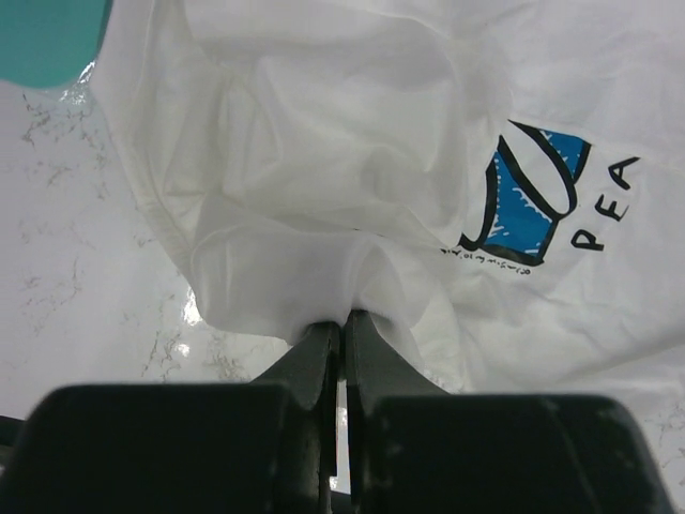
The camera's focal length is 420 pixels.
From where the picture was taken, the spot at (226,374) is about 0.308 m away.
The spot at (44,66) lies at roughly 0.231 m from the camera.
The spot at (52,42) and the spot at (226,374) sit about 0.231 m from each other.
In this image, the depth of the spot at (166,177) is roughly 0.263 m.
